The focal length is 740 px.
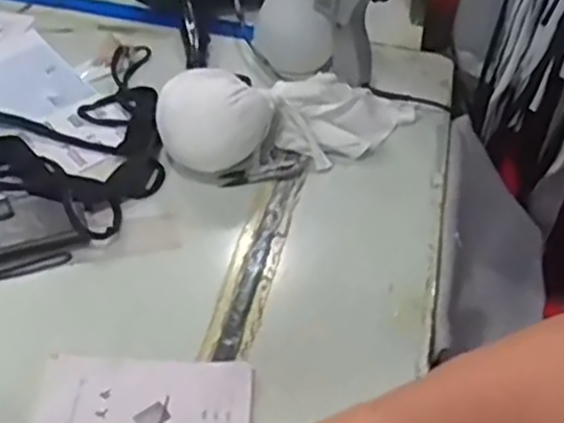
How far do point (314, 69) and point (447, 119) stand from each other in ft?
0.64

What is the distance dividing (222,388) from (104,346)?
0.517 feet

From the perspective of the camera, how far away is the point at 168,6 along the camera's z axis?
1.06m

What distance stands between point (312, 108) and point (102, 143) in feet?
0.85

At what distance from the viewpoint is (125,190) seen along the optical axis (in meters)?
0.83

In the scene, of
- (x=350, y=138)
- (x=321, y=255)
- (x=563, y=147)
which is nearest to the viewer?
(x=321, y=255)

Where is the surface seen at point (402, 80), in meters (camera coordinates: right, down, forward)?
(0.165, -0.180, 1.011)

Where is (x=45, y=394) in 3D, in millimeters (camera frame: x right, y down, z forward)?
(-213, 165, 659)

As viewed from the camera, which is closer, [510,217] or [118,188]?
[118,188]

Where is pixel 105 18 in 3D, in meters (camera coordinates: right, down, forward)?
(-0.260, -0.284, 1.075)

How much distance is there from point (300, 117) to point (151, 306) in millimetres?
292

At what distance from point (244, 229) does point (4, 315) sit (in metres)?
0.26

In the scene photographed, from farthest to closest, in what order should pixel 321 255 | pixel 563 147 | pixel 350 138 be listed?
pixel 563 147 → pixel 350 138 → pixel 321 255

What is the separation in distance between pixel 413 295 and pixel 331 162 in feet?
0.69

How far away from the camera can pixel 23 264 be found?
0.75 metres

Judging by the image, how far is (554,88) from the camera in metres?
0.96

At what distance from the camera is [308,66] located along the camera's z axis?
3.346ft

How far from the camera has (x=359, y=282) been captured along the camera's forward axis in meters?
0.76

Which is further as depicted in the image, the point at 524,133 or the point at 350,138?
the point at 524,133

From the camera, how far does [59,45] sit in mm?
1033

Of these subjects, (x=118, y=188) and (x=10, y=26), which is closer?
(x=118, y=188)

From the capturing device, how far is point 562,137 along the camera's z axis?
0.99m

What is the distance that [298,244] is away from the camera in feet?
2.58
